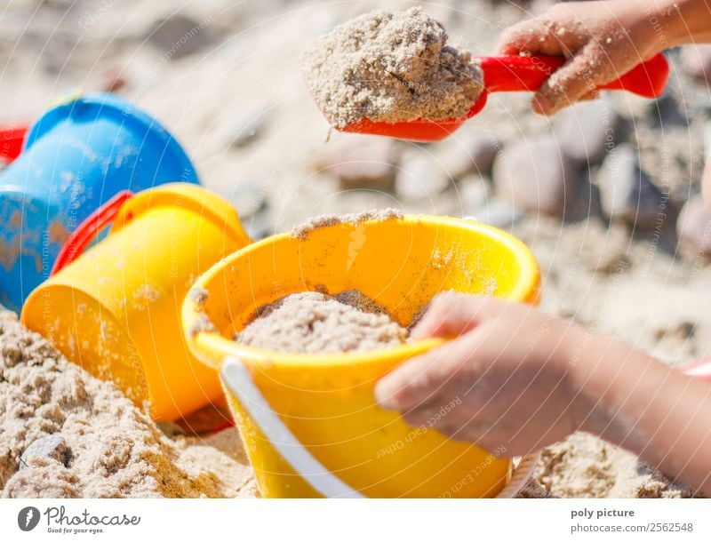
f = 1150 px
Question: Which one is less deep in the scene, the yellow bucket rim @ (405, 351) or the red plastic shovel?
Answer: the yellow bucket rim

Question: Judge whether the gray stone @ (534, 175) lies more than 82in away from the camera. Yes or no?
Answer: no

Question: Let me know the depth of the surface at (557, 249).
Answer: 33.0in

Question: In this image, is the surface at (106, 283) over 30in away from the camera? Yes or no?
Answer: no

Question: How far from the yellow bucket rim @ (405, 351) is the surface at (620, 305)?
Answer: 13.9in

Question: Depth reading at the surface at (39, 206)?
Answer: 27.8in

